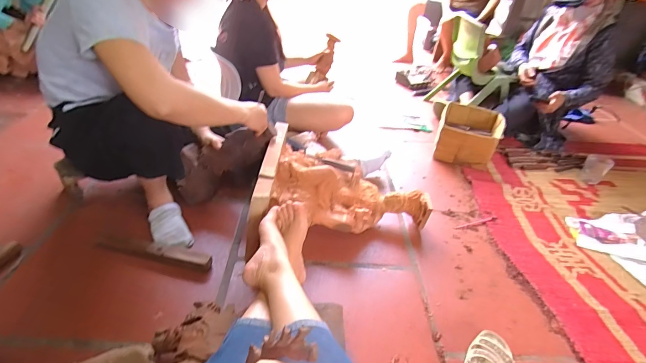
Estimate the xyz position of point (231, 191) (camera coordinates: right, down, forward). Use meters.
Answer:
(-0.319, 0.036, 1.210)

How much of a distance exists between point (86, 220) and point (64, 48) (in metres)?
0.48

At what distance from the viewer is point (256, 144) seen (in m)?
1.03

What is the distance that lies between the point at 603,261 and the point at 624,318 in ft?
0.64

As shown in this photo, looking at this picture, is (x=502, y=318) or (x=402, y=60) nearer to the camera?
(x=502, y=318)

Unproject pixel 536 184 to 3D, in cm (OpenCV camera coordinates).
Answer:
(83.8, 1.3, 136.4)

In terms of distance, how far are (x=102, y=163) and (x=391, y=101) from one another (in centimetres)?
151.9

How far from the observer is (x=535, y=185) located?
1.36 m

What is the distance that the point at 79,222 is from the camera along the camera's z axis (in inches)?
38.77

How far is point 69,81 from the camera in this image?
0.83 metres

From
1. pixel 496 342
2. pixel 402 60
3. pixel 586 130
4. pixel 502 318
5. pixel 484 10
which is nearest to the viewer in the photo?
pixel 496 342

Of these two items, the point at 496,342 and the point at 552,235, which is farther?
the point at 552,235

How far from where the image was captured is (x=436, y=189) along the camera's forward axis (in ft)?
4.28

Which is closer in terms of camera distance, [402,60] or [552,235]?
[552,235]

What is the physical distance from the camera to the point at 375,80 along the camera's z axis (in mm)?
2212

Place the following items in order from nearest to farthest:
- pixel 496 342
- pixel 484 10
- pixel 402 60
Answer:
pixel 496 342 → pixel 484 10 → pixel 402 60

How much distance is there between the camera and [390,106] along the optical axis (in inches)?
75.31

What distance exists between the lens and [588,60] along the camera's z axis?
149.3 cm

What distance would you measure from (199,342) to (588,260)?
3.649ft

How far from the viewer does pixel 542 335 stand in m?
0.83

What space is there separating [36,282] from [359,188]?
88.0 centimetres

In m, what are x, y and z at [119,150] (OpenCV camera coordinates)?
(-0.461, -0.071, 0.789)

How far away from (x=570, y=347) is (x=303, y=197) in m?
0.74
